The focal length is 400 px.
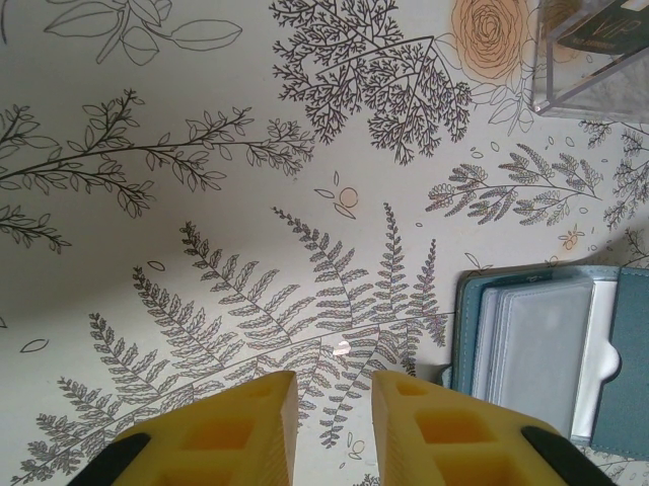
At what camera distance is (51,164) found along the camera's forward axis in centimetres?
10.5

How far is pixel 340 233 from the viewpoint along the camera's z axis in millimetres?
144

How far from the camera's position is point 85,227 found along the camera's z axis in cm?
11.1

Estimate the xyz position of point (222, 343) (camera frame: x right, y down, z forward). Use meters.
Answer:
(-0.036, 0.034, 0.133)

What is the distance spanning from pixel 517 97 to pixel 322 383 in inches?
5.66

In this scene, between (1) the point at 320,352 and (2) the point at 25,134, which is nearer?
(2) the point at 25,134

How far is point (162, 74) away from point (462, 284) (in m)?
0.137

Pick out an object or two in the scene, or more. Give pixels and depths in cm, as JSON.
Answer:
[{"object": "credit cards", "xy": [532, 353], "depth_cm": 18.1}]

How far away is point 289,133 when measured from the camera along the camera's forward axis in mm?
130

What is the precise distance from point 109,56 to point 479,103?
0.434ft

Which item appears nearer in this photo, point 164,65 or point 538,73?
point 164,65

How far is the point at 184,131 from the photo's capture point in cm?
11.7

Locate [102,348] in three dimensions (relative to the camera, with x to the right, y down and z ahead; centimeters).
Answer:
(-6.8, 3.2, 11.8)

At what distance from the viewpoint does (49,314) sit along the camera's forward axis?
0.363ft

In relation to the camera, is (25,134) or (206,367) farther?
(206,367)

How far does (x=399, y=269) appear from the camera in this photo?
0.517ft

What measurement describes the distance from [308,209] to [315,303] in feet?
0.114

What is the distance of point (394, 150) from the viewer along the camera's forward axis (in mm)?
147
